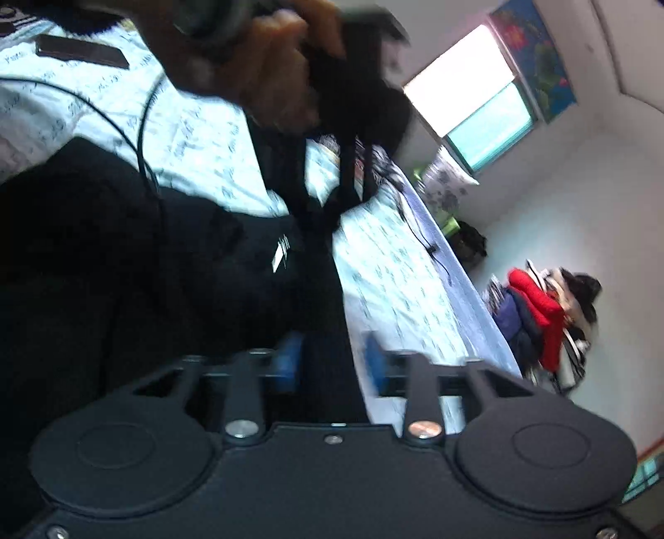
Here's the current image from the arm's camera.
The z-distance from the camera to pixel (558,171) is 2.39 metres.
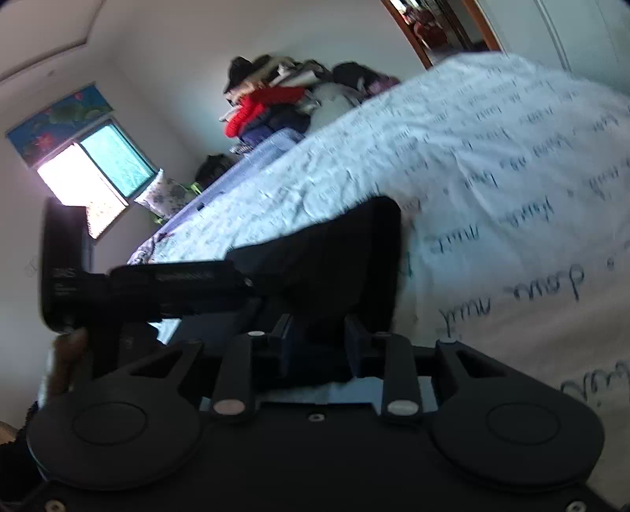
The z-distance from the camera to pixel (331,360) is 0.17 metres.
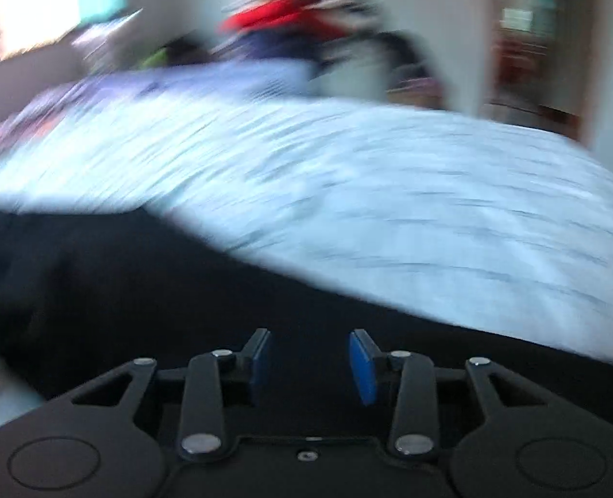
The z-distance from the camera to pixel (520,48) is 3.05 metres.
